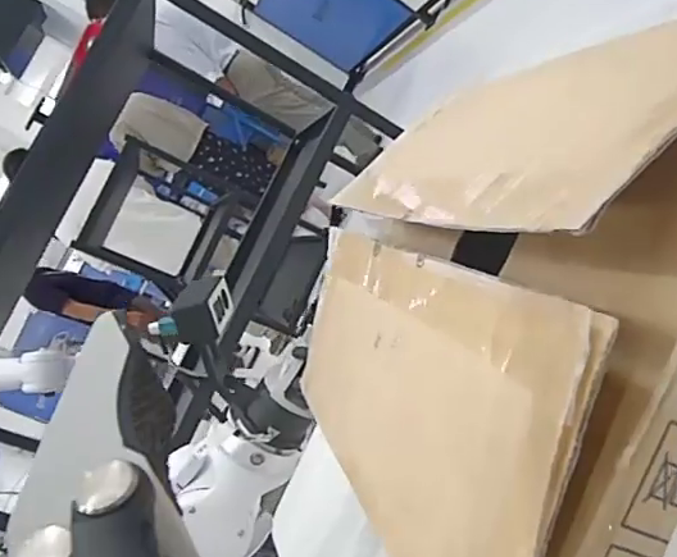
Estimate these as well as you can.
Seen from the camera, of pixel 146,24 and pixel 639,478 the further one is pixel 146,24.
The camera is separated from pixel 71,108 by 88.9 centimeters.
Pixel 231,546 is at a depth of 52.5 centimeters.
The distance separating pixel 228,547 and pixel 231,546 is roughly 0.2 centimeters.
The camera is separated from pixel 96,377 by 11.0 centimeters.
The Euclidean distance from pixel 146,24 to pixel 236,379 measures 72.7 centimeters.
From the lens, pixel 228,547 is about 52.4 centimeters away.
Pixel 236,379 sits 53.7 centimeters from the camera.
